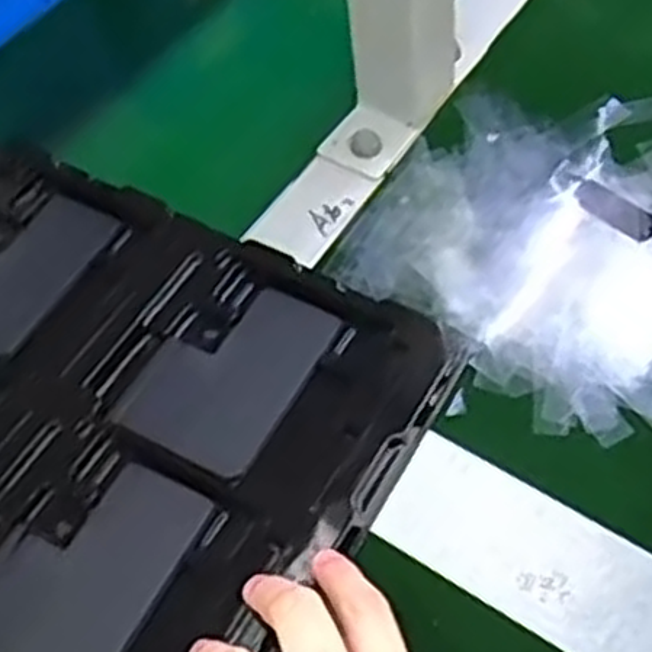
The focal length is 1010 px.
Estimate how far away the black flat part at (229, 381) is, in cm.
45.1
